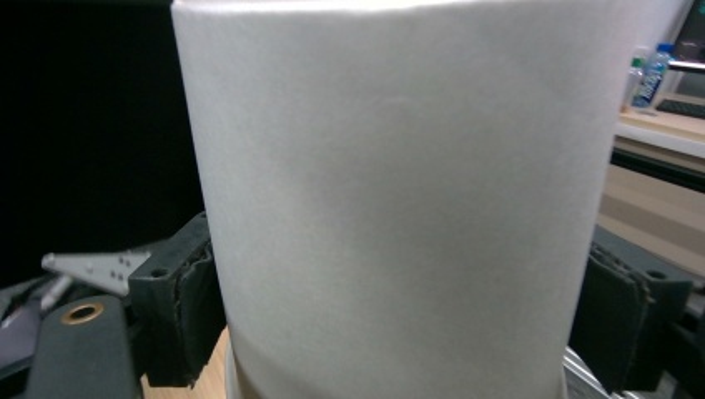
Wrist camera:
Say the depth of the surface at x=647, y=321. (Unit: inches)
Approximately 2.5 inches.
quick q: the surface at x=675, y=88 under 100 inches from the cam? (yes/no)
Yes.
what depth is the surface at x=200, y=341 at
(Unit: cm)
Approximately 7.3 centimeters.
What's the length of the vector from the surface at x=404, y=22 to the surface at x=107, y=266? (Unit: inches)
Approximately 15.5 inches.
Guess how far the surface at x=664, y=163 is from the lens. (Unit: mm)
Approximately 902 millimeters.
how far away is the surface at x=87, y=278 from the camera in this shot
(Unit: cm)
Approximately 32.2 centimeters.
